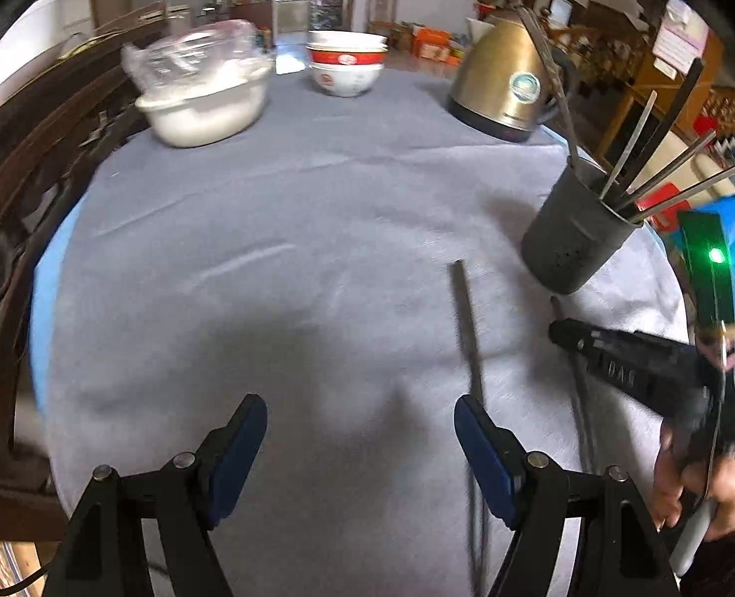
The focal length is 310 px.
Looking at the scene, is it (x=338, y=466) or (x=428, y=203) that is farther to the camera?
(x=428, y=203)

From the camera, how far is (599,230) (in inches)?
6.76

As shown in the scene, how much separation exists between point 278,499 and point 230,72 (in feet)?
1.288

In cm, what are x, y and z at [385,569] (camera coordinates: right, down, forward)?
(1.2, 14.5, 11.6)

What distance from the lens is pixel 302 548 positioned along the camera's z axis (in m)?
0.119

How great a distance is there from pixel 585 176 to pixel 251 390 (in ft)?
1.021

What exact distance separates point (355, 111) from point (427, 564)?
0.497 metres

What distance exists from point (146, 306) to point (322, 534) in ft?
0.652

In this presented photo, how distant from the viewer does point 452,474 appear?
15.1cm

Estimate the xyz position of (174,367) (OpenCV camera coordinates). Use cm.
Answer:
(-12.6, 4.3, 16.7)

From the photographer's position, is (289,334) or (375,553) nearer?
(375,553)

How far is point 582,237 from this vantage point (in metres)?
0.186

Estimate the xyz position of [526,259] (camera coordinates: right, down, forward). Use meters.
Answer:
(0.143, -0.037, 0.248)

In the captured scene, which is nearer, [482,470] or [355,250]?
[482,470]

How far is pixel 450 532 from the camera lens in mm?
131

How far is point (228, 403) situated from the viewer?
160 mm

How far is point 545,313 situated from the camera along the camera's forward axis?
0.223 meters

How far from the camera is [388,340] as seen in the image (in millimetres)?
195

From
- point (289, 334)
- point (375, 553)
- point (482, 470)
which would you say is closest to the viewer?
point (482, 470)

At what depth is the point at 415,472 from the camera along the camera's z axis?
151 millimetres

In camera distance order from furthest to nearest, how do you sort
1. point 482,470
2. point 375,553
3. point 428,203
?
point 428,203, point 375,553, point 482,470

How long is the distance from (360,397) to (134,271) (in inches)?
8.38

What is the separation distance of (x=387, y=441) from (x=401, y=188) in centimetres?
22.5
